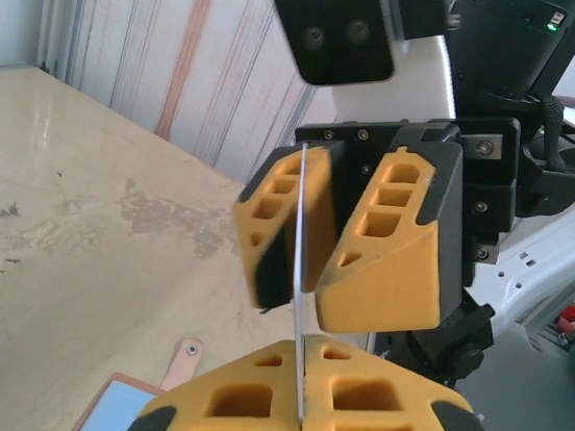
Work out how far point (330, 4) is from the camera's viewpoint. 14.3 cm
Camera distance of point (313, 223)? 14.7 cm
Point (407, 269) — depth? 10.9 cm
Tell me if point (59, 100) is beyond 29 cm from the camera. Yes
